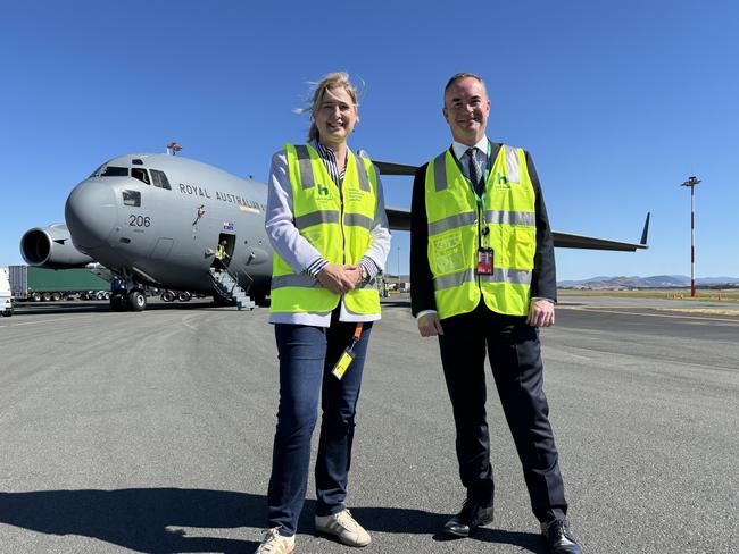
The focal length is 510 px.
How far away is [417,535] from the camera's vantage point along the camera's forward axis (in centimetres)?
243

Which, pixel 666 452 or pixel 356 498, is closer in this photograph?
pixel 356 498

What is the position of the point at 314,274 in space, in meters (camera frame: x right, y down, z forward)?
(-0.26, -0.01, 2.45)

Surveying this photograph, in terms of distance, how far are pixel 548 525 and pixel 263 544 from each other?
1.27 m

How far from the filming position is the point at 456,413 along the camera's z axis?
2.62 metres

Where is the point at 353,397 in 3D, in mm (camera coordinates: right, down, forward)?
(-84, 614, 2607)

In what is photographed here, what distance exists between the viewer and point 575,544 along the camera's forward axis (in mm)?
2229

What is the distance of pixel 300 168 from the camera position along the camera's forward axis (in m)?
2.59

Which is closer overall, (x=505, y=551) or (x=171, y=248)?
(x=505, y=551)

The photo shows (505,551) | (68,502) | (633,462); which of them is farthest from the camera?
(633,462)

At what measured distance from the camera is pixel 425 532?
2.45 metres

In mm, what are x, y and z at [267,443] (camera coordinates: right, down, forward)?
(-750, 1228, 3789)

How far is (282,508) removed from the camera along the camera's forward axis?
7.58 feet

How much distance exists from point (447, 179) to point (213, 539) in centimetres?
210

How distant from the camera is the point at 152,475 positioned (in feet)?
10.5

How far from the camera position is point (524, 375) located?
246 centimetres

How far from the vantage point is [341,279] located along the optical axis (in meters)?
2.45

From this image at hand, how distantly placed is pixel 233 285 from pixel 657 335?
15.0 metres

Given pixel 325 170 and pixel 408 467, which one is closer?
pixel 325 170

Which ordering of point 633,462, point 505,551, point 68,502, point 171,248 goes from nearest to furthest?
point 505,551, point 68,502, point 633,462, point 171,248

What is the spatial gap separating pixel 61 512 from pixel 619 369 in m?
6.52

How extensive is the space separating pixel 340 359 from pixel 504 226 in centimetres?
105

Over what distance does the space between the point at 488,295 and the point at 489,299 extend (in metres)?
0.02
